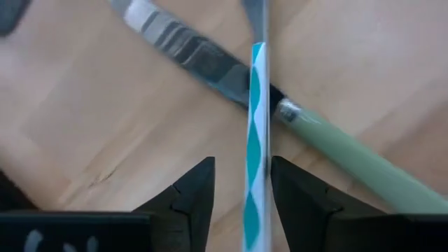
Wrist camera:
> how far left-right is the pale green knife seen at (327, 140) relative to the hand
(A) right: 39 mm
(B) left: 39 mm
A
